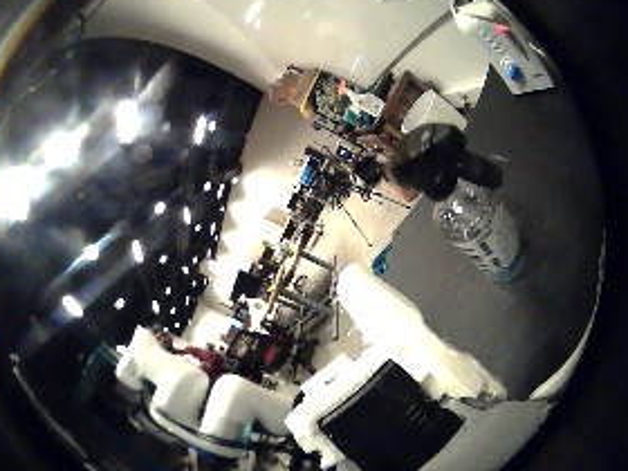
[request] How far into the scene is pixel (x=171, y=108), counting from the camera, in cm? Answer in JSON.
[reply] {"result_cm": 218.3}
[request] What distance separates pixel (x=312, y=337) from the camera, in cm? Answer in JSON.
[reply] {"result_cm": 227.9}
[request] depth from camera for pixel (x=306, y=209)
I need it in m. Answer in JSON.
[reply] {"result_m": 5.402}
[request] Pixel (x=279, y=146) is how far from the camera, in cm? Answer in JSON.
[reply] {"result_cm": 513.7}
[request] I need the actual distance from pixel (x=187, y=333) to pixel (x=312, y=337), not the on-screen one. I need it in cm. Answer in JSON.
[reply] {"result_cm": 637.2}
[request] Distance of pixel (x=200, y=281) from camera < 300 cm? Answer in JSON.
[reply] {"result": false}
